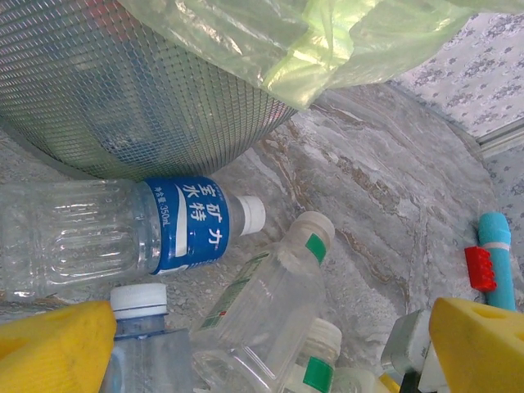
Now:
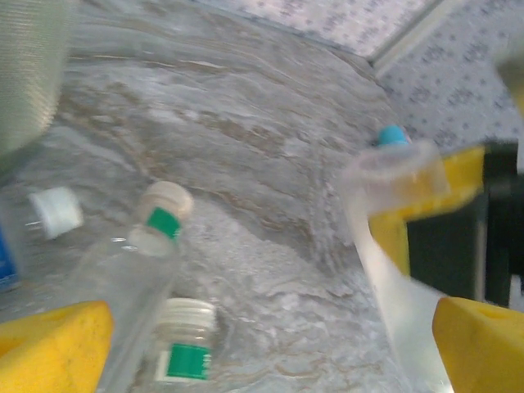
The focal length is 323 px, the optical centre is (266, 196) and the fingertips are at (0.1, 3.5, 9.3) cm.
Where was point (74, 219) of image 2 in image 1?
[259, 226]
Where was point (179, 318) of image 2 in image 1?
[320, 337]
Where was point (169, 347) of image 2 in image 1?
[308, 359]
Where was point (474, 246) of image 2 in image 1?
out of view
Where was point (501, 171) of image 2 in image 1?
out of view
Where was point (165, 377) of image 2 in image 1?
[302, 383]
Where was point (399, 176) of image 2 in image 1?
out of view
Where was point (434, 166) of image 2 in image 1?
out of view
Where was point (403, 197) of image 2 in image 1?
out of view
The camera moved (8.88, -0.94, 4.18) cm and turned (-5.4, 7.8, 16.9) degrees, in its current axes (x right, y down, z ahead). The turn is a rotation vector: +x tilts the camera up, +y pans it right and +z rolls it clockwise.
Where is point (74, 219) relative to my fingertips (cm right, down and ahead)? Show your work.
Match in image 1: (259, 226)
Lens distortion: small
Corrected for the turn = (259, 226) rotated by (5.4, -7.8, -16.9) degrees = (220, 203)
Shift in x = 220 - 74 = 146 px
Pixels from centre = 220 - 266 = -46 px
Depth = (focal length * move right - pixels from centre * move ahead) / shift = (323 * 8.88 - (-46) * 4.18) / 146 = (2868.24 - (-192.28)) / 146 = 3060.52 / 146 = 21.0 cm
Right of the camera ≈ -12.7 cm
Down from the camera ≈ 1.5 cm
From the fingertips = (right, down, depth) - fingertips = (-12.7, 1.5, 21.0) - (0.1, 3.5, 9.3) = (-12.8, -2.0, 11.7) cm
Between the fingers? no
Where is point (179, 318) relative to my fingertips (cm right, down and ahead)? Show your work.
Match in image 1: (320, 337)
Lens distortion: small
Corrected for the turn = (320, 337) rotated by (5.4, -7.8, -16.9) degrees = (307, 286)
Shift in x = 307 - 179 = 128 px
Pixels from centre = 307 - 266 = 41 px
Depth = (focal length * move right - pixels from centre * move ahead) / shift = (323 * 8.88 - 41 * 4.18) / 128 = (2868.24 - 171.38) / 128 = 2696.86 / 128 = 21.1 cm
Right of the camera = (x - centre x) * depth / focal length = (179 - 266) * 21.1 / 323 = -5.7 cm
Down from the camera = (y - centre y) * depth / focal length = (318 - 196) * 21.1 / 323 = 8.0 cm
From the fingertips = (right, down, depth) - fingertips = (-5.7, 8.0, 21.1) - (0.1, 3.5, 9.3) = (-5.8, 4.5, 11.8) cm
Between the fingers? no
